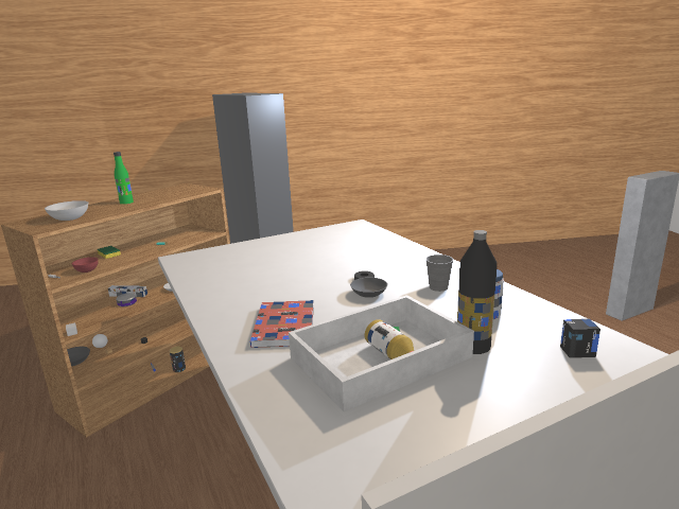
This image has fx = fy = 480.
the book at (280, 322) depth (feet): 4.6
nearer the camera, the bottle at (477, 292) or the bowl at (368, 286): bottle
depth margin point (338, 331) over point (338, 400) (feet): 0.8
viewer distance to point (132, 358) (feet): 7.3
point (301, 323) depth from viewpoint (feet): 4.5
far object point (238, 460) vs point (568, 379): point (238, 460)
